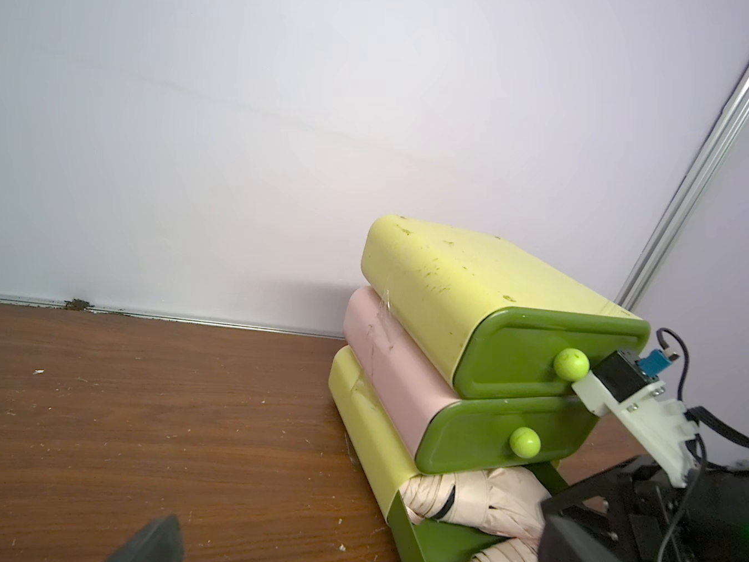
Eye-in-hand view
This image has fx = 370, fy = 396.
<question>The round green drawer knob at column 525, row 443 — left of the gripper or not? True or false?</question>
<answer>false</answer>
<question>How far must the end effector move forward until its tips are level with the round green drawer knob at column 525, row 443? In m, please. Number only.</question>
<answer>0.164</answer>
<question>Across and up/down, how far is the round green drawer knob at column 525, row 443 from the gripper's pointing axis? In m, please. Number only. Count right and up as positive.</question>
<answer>[0.142, -0.134]</answer>
